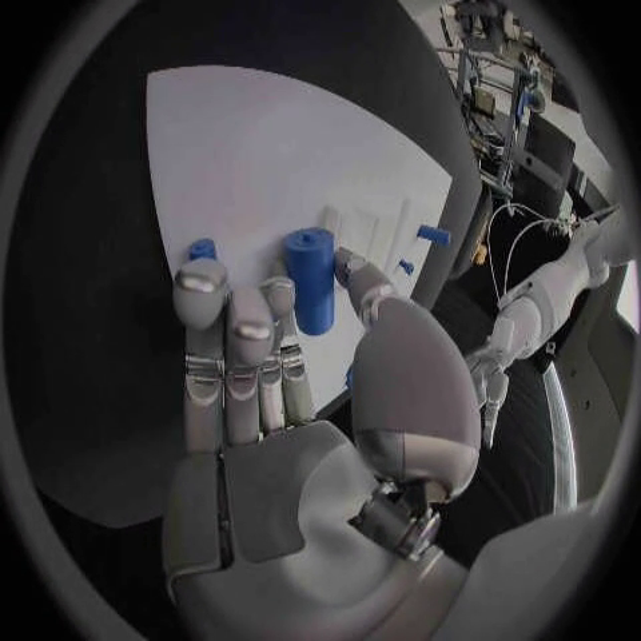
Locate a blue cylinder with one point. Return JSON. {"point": [313, 277]}
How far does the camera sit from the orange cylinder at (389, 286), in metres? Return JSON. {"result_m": null}
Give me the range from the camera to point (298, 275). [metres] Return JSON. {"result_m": 0.117}
